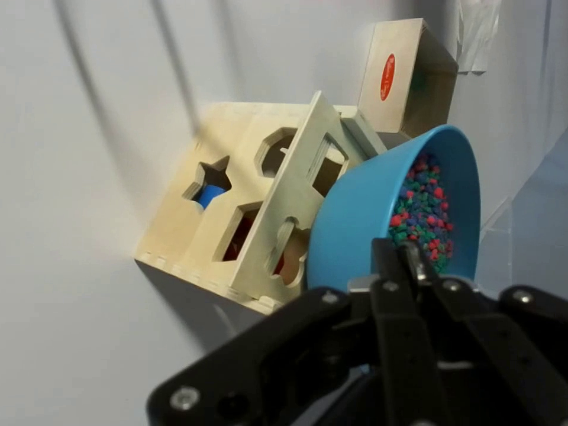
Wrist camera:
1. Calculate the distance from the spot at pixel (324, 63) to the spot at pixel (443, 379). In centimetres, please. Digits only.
41.3
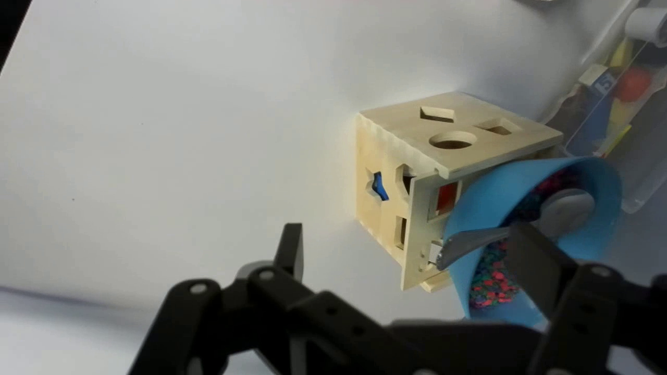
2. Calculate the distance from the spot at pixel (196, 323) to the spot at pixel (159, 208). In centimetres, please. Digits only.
28.3
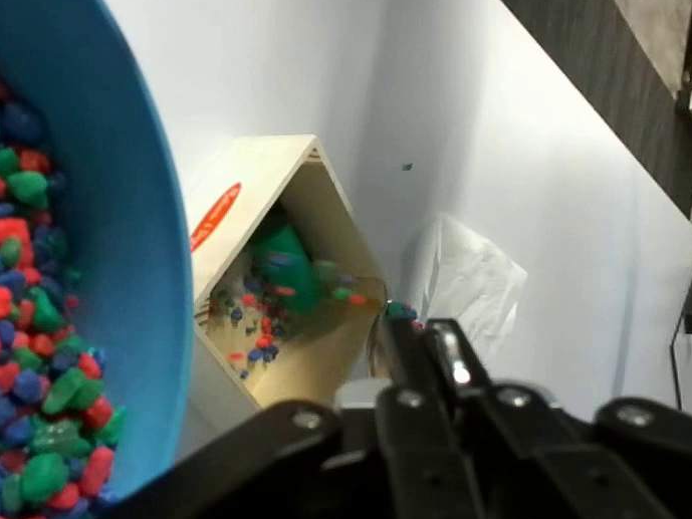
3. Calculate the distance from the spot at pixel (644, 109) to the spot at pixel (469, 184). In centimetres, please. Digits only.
350.0
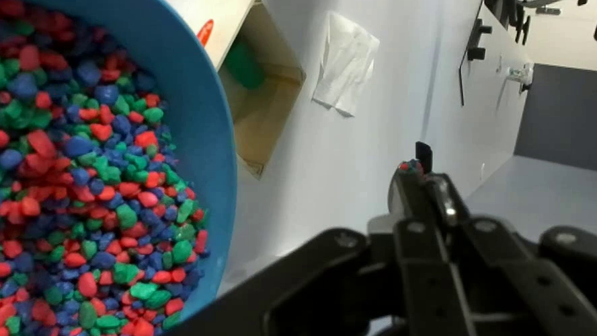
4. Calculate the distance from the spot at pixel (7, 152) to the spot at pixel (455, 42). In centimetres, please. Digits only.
130.6
